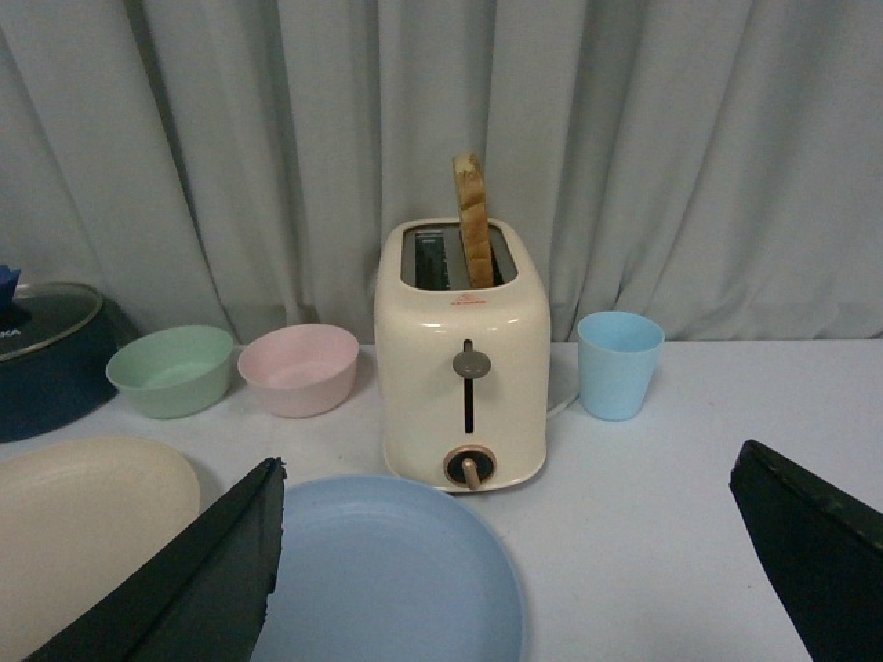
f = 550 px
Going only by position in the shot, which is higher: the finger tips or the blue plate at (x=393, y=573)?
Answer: the finger tips
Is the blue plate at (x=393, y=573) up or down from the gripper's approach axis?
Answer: down
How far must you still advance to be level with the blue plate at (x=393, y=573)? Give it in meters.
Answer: approx. 0.166 meters
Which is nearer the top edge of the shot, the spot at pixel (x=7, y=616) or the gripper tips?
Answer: the gripper tips
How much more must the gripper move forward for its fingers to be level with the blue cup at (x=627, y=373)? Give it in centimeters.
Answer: approx. 32.0 centimeters
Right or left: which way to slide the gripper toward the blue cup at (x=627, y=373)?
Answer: right
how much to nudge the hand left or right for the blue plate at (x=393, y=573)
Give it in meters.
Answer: 0.041 meters to the left
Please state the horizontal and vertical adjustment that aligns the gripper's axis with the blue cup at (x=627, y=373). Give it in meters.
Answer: 0.150 meters to the right / 0.194 meters down
